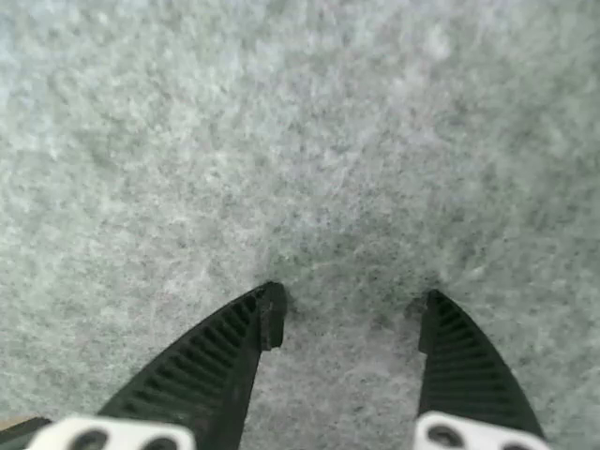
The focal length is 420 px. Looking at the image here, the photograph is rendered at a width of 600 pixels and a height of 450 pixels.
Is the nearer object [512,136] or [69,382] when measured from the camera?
[512,136]

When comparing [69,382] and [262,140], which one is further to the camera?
[69,382]

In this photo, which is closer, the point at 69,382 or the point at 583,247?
the point at 583,247

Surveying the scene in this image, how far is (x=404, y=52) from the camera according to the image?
0.403ft

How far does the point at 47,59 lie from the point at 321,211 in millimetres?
99

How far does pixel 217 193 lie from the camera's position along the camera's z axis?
0.478 ft

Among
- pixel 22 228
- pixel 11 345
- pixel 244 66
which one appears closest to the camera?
pixel 244 66

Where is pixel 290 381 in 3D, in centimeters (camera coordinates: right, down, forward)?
(-0.9, 6.5, 17.7)

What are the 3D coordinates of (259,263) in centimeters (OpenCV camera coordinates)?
(-2.0, 1.4, 15.6)

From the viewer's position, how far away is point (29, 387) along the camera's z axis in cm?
19.0

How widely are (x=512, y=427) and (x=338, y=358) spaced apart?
0.319ft

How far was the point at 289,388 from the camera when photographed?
0.586 ft

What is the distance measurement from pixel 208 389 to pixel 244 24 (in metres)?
0.099

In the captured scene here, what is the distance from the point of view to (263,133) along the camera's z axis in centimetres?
13.6

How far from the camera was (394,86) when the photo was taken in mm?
127

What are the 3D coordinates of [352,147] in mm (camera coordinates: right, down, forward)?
(13, -25, 135)

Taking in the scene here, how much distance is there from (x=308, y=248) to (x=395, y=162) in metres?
0.043

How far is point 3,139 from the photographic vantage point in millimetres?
146

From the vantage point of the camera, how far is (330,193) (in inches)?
5.61

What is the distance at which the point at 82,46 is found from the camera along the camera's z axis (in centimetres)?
13.0

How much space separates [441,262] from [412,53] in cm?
7.1

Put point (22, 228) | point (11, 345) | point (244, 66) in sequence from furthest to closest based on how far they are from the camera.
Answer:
point (11, 345), point (22, 228), point (244, 66)
